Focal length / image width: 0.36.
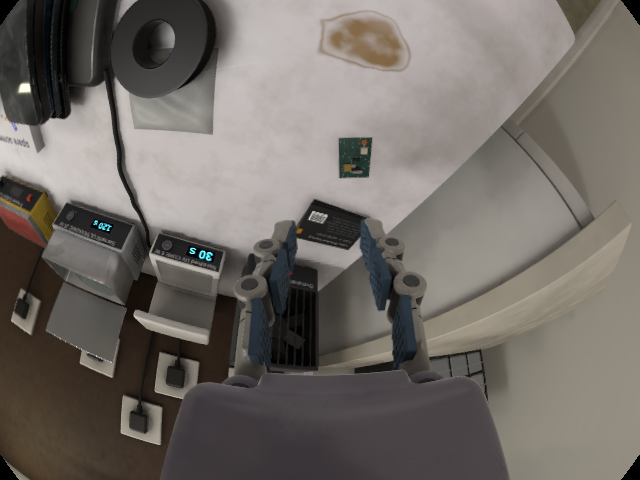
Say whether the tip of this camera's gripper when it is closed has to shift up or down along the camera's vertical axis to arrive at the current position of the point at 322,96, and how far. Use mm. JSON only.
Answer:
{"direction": "up", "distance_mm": 117}

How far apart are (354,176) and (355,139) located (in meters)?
0.042

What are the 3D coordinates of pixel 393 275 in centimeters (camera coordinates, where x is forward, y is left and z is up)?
(10.6, -3.5, -1.7)

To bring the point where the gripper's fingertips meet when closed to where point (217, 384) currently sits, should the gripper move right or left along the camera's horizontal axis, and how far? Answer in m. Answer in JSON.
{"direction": "left", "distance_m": 0.031}

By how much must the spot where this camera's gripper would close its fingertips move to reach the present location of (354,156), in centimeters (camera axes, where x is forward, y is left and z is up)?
(6.3, -2.6, 8.2)

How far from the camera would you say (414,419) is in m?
0.035

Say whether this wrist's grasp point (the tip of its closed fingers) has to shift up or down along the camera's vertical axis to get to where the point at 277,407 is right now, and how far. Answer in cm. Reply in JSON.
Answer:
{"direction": "down", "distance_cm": 3.0}

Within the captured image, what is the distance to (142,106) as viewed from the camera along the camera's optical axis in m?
0.140

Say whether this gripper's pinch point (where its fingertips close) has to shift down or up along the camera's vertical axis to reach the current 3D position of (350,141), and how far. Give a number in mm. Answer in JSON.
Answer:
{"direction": "up", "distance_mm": 91}

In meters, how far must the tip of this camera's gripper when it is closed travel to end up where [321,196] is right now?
0.118

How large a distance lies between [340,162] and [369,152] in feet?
0.095

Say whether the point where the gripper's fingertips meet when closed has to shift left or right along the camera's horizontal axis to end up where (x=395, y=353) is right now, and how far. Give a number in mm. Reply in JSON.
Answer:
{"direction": "right", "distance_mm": 25}

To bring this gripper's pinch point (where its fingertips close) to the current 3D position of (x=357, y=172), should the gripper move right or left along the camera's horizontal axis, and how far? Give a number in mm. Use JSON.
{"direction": "right", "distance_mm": 31}

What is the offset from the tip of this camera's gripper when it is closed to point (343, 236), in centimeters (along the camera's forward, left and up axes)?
(15.1, -2.4, 1.0)

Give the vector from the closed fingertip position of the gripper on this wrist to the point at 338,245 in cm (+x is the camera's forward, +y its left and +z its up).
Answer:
(16.7, -1.9, -0.2)

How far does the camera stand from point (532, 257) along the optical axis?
16.5cm

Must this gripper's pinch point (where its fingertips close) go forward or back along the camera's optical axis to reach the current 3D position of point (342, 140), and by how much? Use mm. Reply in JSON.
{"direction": "forward", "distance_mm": 49}

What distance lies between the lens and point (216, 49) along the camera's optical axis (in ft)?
0.382

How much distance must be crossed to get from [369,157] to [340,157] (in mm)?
27

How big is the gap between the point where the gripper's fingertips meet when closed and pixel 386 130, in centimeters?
12.0
